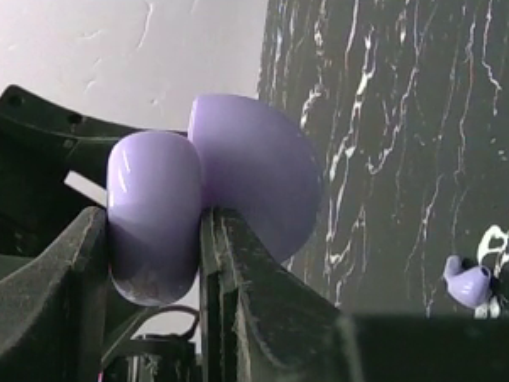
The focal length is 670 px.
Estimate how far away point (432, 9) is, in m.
0.332
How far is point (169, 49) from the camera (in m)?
0.827
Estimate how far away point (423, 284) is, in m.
0.314
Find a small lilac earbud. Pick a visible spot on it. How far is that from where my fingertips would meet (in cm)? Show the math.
Where the fingertips would meet: at (157, 218), depth ≈ 14.9 cm
Small lilac earbud: at (469, 284), depth ≈ 25.4 cm
Forward = object depth - fingertip depth = 25.4 - 14.9 = 10.5 cm
Right of the fingertips ≈ 11.4 cm
Down from the fingertips ≈ 3.8 cm
Distance = √(forward² + right² + down²) = √(10.5² + 11.4² + 3.8²) = 16.0 cm
